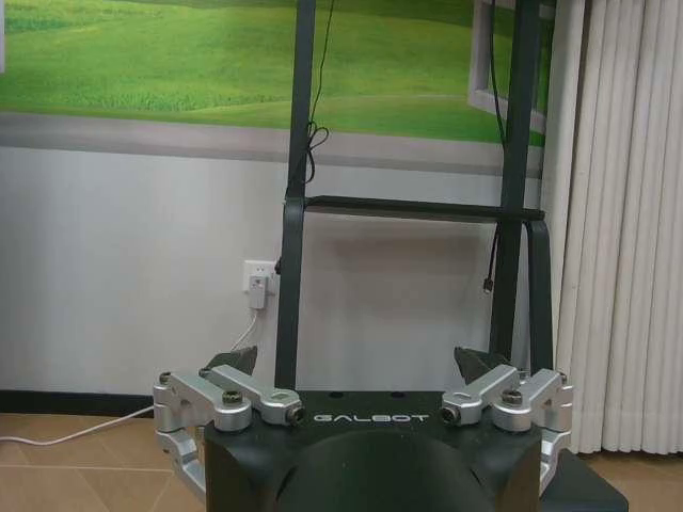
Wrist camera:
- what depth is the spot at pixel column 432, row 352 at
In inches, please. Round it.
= 44
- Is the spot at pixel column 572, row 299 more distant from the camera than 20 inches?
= yes
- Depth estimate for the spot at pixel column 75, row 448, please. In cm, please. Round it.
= 93
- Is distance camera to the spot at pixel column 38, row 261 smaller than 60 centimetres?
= no
